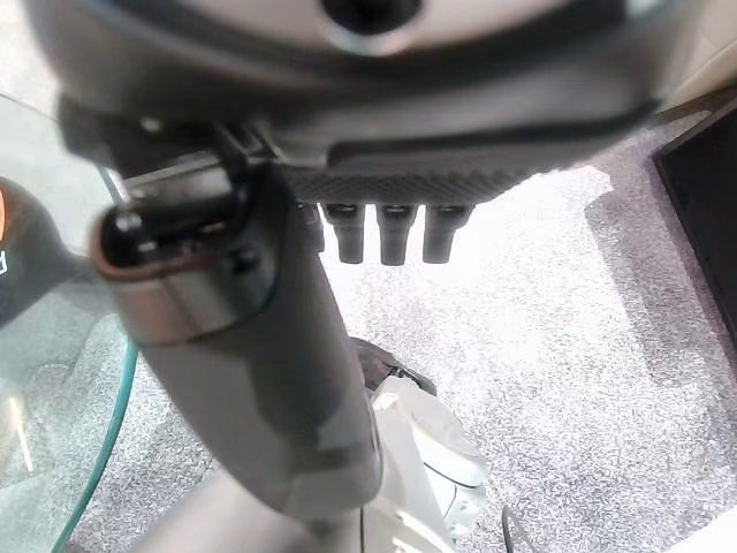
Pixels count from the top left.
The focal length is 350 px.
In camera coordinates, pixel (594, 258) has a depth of 601mm.
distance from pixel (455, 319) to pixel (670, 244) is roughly 392mm
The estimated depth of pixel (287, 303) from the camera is 61mm.
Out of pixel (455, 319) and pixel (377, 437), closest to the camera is pixel (377, 437).
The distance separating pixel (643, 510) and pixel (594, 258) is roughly 408mm.
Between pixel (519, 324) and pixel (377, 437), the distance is 542mm.
